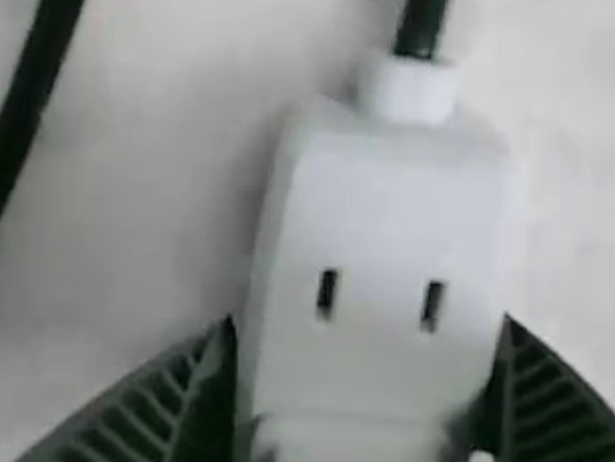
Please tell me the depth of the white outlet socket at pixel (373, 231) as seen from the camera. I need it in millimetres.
That's 99 millimetres.
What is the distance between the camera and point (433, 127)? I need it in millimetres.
It's 102 millimetres away.
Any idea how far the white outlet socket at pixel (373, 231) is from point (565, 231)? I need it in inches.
About 1.3 inches apart.
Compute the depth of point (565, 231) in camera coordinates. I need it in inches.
It's roughly 4.7 inches from the lens.
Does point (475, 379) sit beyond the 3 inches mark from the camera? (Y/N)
Y.
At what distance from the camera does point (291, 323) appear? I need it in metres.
That's 0.101 metres.
